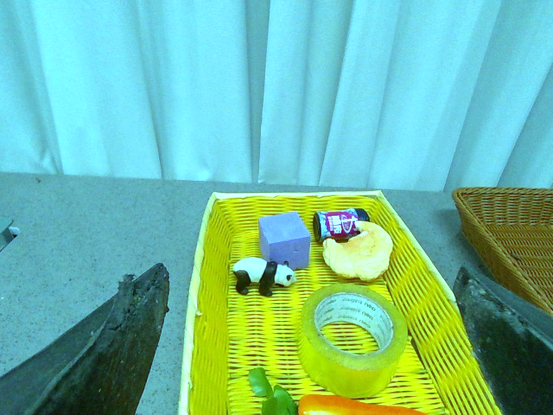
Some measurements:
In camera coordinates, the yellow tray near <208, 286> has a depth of 402 millimetres.
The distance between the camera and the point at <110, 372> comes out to 71 millimetres.
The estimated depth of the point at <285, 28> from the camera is 533 millimetres.
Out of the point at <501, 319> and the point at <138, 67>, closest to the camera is the point at <501, 319>.
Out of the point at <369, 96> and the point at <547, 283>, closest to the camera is the point at <547, 283>.
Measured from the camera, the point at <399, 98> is 620 millimetres away.
